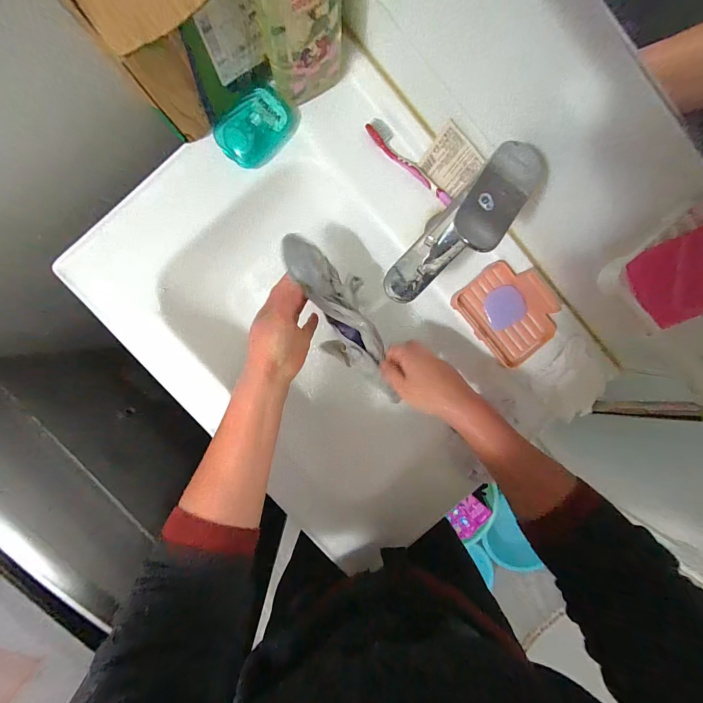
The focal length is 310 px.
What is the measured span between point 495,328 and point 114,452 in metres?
0.617

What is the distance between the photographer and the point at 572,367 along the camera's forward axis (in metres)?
0.399

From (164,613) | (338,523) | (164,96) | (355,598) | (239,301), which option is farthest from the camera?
(239,301)

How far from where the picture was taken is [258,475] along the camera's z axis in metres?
0.328

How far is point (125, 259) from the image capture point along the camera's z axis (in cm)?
40.0

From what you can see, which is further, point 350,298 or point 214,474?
point 350,298

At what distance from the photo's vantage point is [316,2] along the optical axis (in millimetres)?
279

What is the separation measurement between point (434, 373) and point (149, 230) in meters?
0.397

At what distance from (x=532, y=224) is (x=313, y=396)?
0.370m

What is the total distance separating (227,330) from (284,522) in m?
0.298

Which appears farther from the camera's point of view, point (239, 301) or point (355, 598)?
point (239, 301)

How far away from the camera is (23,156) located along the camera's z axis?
440mm

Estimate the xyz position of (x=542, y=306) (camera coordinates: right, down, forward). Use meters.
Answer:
(0.251, -0.059, 0.411)

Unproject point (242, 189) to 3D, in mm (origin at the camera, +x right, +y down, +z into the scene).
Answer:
(-143, -212, 409)

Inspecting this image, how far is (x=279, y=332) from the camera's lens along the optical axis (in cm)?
35.3

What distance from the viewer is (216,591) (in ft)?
0.968

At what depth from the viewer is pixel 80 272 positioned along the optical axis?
0.392m

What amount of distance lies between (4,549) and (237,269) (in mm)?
387

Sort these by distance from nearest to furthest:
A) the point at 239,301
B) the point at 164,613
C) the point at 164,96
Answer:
1. the point at 164,613
2. the point at 164,96
3. the point at 239,301

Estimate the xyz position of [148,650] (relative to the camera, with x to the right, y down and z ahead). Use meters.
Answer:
(-0.159, 0.234, 0.245)

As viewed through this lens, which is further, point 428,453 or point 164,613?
point 428,453

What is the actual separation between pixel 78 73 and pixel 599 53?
0.659m

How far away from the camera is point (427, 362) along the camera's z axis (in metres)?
0.374
